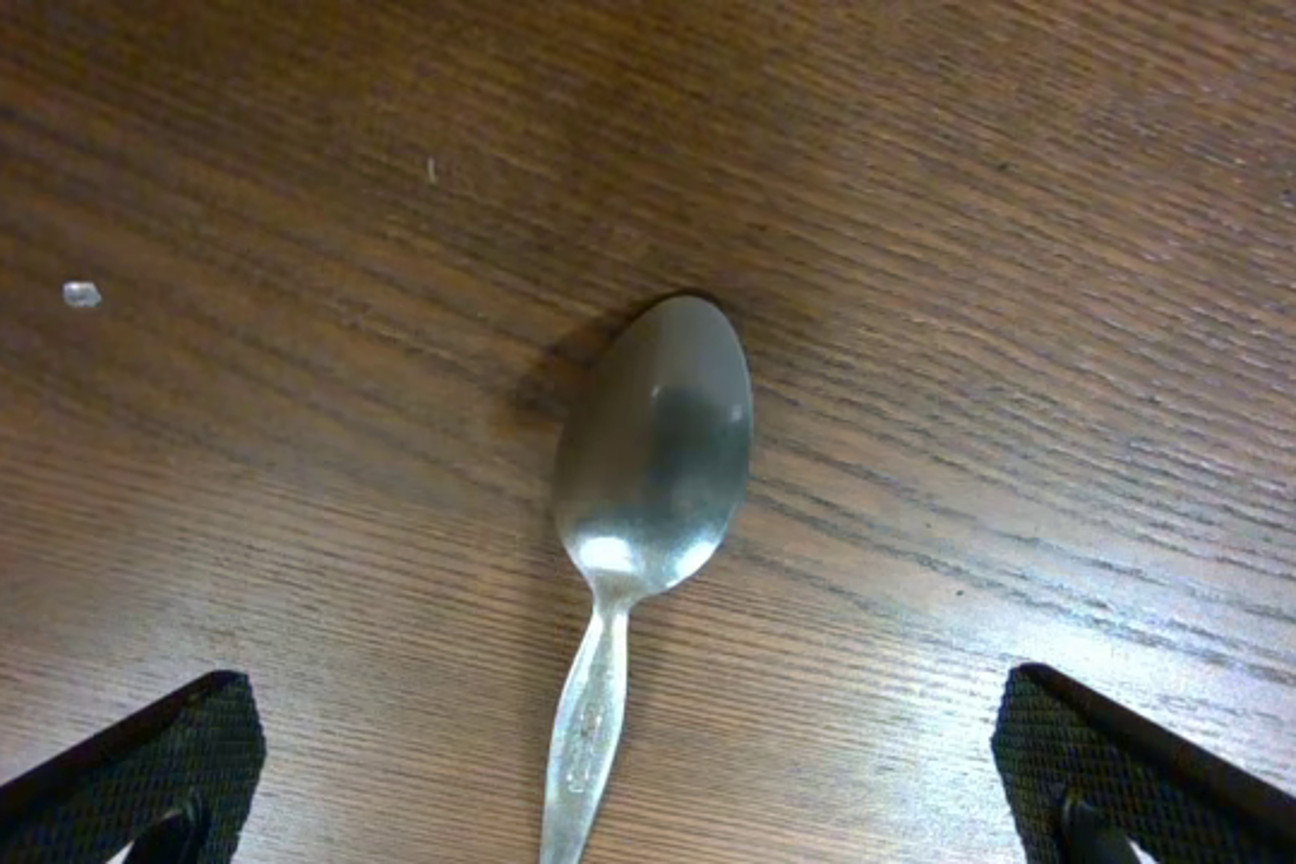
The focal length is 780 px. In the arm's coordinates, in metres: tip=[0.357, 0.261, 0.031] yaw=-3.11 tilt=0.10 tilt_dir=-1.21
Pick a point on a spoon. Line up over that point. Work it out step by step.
Spoon: at (661, 423)
Spot straight below the gripper: (633, 597)
Offset right in the image ≈ 0.004 m
Offset up in the image ≈ 0.027 m
Image right, in the arm's axes = (cos(yaw), sin(yaw)) = (cos(-3.11), sin(-3.11)) = (-1.000, -0.032)
Image up, in the arm's axes = (-sin(yaw), cos(yaw)) = (0.032, -1.000)
Move = offset right × image right + offset up × image up = 0.004 × (-1.000, -0.032) + 0.027 × (0.032, -1.000) = (-0.003, -0.027) m
Target = tip + move = (0.357, 0.261) + (-0.003, -0.027) = (0.354, 0.234) m
Length of the move = √((-0.003)² + (-0.027)²) = 0.027 m
Lined up before moving (within 0.02 m)? 0.027 ≥ 0.02, so no
